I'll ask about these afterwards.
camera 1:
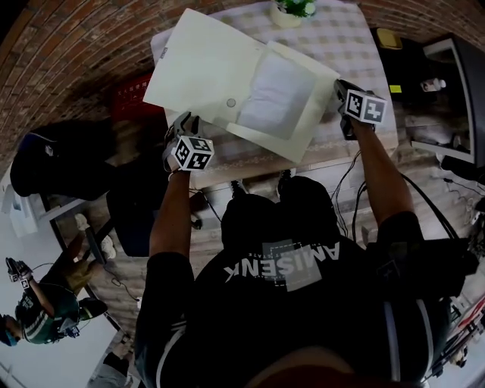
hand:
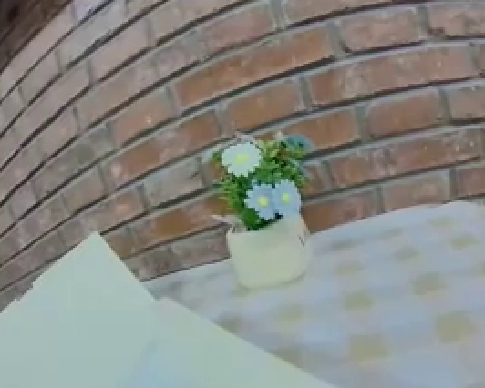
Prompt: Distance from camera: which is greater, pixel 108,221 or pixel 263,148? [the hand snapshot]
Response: The more distant is pixel 108,221.

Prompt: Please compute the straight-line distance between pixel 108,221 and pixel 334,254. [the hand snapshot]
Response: approx 421 mm

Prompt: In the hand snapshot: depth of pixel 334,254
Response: 347 mm or so.

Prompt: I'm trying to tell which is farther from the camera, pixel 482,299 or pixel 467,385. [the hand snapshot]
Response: pixel 482,299

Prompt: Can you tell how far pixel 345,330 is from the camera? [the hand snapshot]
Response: It's about 205 mm away.

